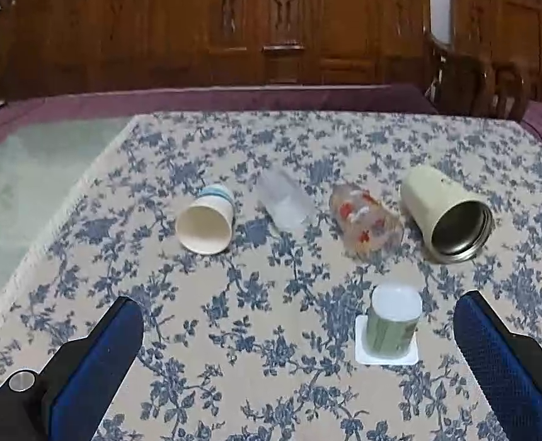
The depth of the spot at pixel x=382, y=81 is 56.7 inches.
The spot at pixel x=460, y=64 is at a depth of 40.7 inches.
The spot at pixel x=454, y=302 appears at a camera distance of 15.8 inches.
